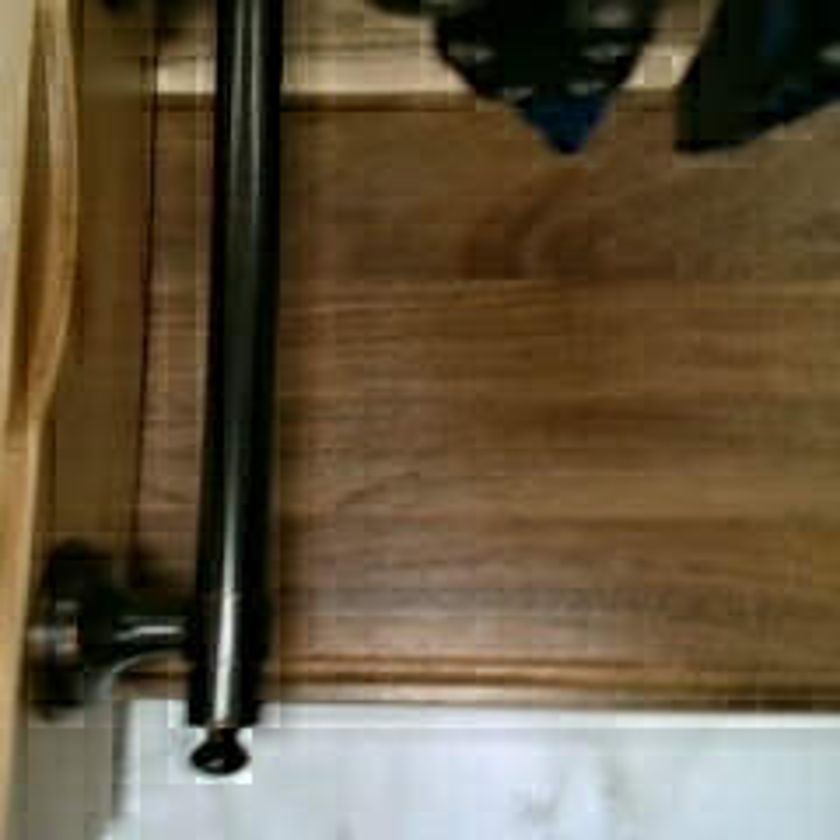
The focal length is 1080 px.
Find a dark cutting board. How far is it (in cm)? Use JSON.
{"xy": [659, 477], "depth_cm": 37.7}
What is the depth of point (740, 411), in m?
0.380
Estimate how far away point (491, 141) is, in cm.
40.4
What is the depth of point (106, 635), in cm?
30.0
